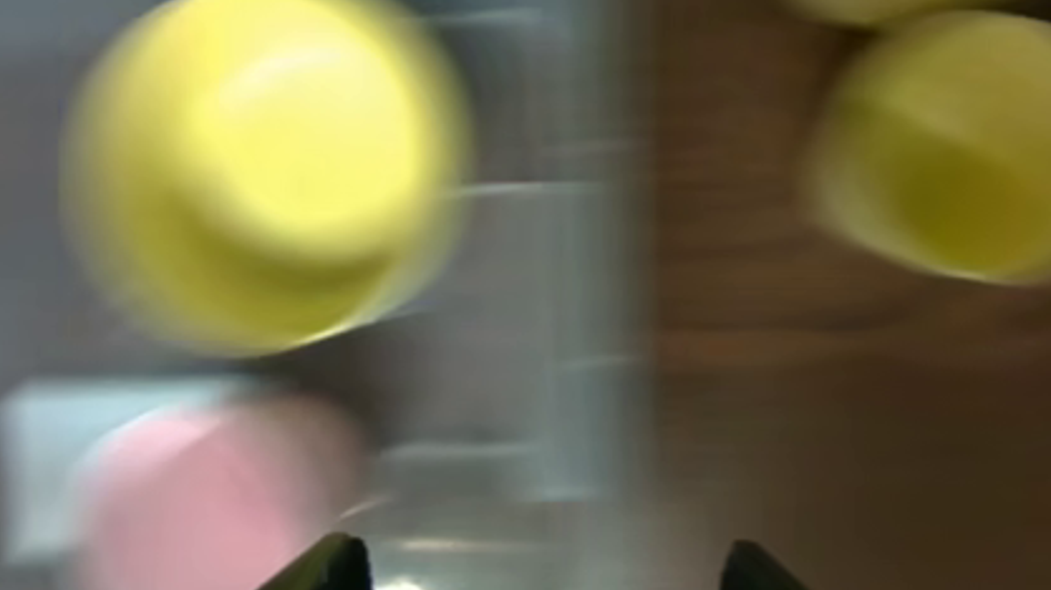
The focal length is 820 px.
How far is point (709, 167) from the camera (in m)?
0.320
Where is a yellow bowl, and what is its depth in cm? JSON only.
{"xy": [270, 129], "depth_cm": 31.3}
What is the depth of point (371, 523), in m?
0.339
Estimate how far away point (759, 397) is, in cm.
32.3
